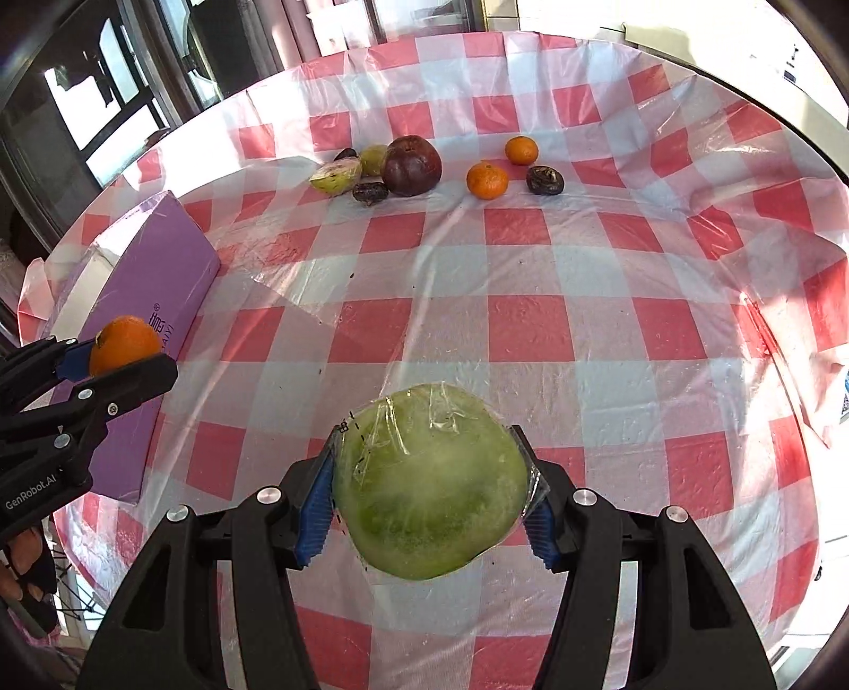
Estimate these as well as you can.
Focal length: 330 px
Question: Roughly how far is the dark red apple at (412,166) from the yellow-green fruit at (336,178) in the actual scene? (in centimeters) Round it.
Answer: 9 centimeters

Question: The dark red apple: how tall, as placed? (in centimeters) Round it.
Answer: It's 6 centimeters tall.

